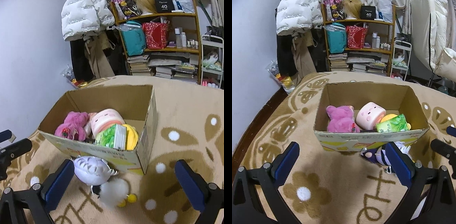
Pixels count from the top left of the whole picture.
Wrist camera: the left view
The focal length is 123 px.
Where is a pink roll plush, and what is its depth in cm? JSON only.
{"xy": [105, 118], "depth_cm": 26.7}
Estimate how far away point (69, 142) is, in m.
0.190
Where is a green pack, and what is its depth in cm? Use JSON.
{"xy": [108, 137], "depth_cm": 20.1}
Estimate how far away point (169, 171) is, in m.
0.215
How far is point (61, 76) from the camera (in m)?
1.111
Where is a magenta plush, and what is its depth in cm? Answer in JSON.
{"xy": [72, 126], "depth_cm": 26.1}
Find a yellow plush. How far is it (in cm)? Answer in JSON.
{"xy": [132, 136], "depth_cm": 21.9}
